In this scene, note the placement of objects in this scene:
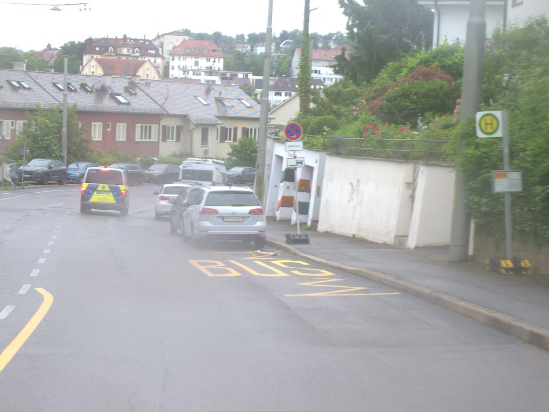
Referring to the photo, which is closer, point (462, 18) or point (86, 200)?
point (86, 200)

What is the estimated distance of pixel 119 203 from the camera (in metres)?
46.9

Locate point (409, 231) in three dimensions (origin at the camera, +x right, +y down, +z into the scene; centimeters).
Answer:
(307, 58, 2673)

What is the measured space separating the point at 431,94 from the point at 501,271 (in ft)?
52.7

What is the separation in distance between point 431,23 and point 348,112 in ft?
64.0

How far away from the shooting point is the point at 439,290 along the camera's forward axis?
51.8ft

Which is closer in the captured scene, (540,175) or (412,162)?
(540,175)

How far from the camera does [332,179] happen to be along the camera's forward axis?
1429 inches

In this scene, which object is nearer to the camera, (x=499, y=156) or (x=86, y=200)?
(x=499, y=156)

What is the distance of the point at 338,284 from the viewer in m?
18.2

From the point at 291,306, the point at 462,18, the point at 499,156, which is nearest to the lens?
the point at 291,306

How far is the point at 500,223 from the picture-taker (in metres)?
20.3

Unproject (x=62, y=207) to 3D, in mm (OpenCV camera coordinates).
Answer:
(-8398, 64, 46468)

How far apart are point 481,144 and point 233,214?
7946 millimetres

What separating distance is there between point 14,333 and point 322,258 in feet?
38.5

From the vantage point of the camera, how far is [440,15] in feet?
206

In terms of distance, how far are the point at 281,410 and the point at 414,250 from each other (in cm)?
1665

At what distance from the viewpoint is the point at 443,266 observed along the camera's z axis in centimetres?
2068

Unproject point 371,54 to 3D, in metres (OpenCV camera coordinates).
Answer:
(5.10, -7.91, 61.75)

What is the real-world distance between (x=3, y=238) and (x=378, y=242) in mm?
9356

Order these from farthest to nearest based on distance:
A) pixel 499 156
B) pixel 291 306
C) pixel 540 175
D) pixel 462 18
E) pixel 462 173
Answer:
pixel 462 18 > pixel 462 173 > pixel 499 156 > pixel 540 175 > pixel 291 306

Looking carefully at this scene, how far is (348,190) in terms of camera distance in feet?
109

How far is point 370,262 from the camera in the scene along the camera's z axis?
21.8m
